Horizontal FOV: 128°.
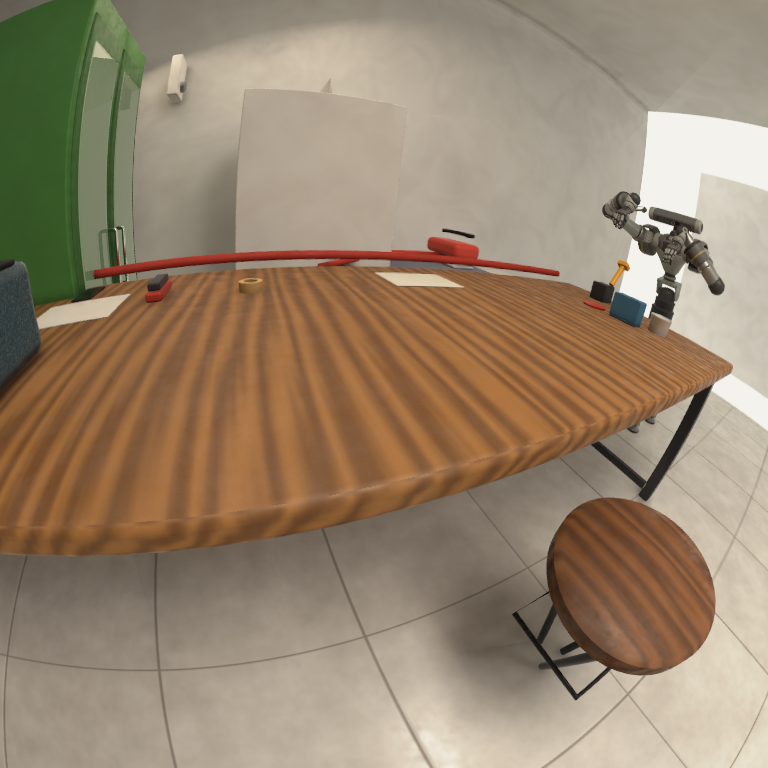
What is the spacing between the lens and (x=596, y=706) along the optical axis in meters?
0.532

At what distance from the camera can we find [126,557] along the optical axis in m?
0.830

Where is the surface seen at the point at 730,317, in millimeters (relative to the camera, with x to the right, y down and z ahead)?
(5379, -1032, 3345)

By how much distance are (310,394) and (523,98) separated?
2928mm

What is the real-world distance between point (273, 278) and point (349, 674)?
117.0 centimetres

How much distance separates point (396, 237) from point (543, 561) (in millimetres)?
2034

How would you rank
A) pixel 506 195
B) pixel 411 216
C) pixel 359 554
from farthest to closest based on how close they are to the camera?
1. pixel 506 195
2. pixel 411 216
3. pixel 359 554

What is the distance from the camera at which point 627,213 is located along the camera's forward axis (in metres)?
1.225

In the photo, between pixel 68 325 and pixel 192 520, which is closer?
pixel 192 520

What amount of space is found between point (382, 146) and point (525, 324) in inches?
40.36

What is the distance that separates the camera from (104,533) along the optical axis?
214 millimetres

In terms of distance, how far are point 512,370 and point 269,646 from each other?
92.1 centimetres

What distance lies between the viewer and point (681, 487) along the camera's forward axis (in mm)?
1359

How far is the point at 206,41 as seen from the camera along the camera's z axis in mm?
1059

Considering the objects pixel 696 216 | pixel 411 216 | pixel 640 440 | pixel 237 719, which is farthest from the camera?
pixel 696 216

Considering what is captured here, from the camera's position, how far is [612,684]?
1.911 ft

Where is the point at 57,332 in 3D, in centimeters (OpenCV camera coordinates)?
(-76.9, -12.1, 54.7)

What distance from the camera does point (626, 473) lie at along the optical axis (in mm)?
1159

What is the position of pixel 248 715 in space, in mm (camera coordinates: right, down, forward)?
(-334, 817, 520)

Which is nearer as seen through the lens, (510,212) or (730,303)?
(510,212)

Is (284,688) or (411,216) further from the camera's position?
(411,216)

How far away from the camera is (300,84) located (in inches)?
56.24

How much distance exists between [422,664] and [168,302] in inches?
46.09
